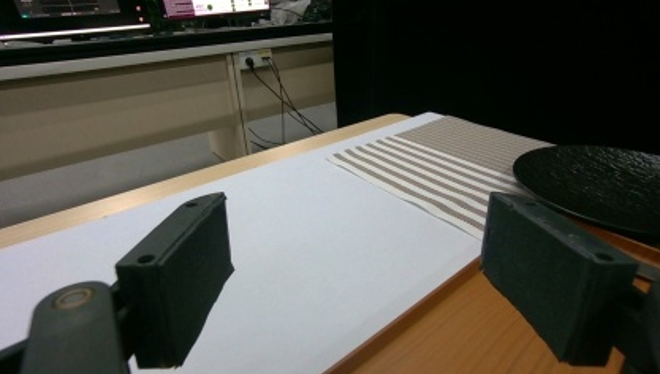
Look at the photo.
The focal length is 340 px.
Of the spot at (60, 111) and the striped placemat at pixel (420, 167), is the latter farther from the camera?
No
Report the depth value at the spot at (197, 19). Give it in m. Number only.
1.807
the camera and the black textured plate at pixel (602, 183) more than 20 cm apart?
Yes
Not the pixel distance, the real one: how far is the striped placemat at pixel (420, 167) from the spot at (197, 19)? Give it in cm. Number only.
178.3
